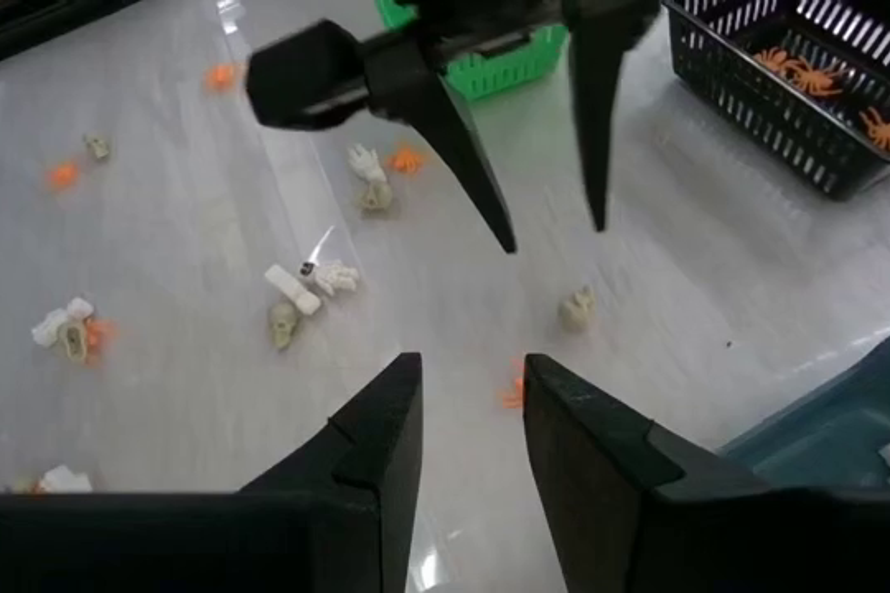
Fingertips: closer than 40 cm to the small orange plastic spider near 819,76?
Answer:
yes
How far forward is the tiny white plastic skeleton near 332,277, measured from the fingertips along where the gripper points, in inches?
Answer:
Around 7.3 in to go.
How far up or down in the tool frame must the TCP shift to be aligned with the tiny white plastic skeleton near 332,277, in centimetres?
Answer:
For the arm to point straight at the tiny white plastic skeleton near 332,277, its up/down shift in the tool frame is 4.0 cm down.
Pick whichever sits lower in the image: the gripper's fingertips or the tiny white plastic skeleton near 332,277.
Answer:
The gripper's fingertips are lower in the image.
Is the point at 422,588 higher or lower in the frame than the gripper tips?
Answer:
The point at 422,588 is lower in the frame.
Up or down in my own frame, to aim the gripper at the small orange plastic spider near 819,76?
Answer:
In the gripper's own frame, the vertical direction toward the small orange plastic spider near 819,76 is up.
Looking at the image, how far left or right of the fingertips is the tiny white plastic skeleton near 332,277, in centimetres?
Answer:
6.7 cm left to line up with the tiny white plastic skeleton near 332,277.
